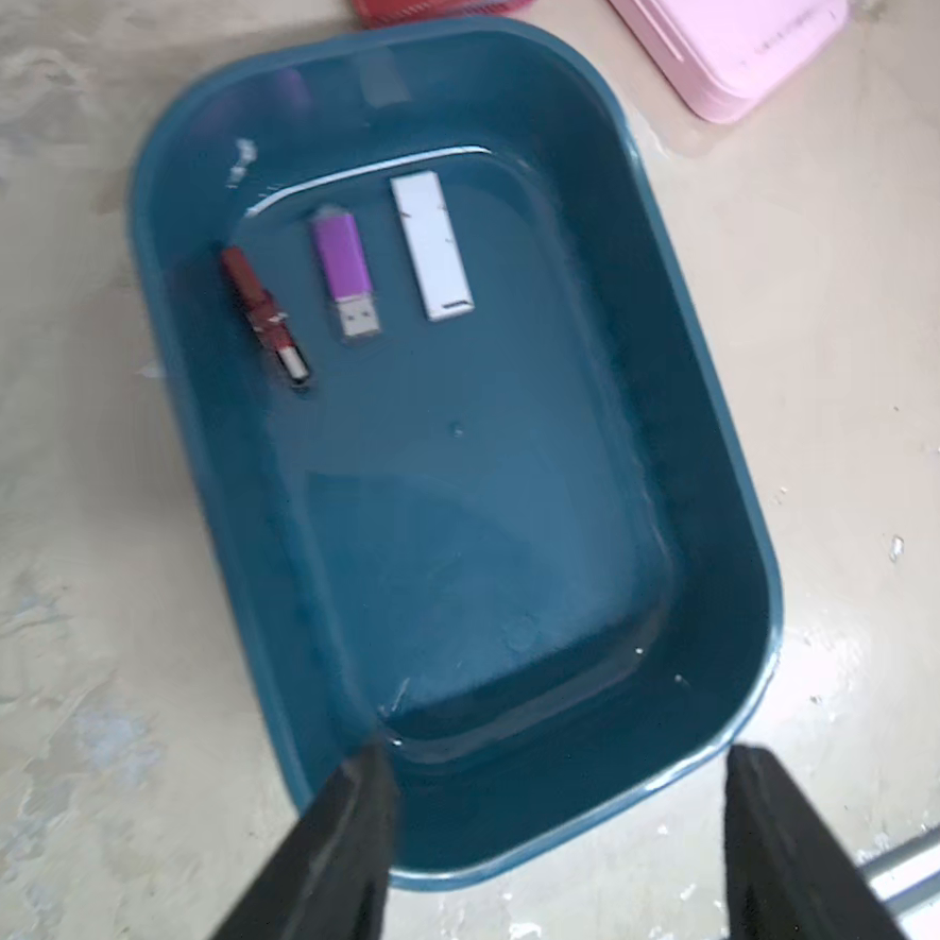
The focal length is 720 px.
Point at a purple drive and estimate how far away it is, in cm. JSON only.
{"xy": [339, 253], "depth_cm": 27.7}
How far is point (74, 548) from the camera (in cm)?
25.0
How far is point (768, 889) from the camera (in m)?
0.077
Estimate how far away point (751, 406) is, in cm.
31.8
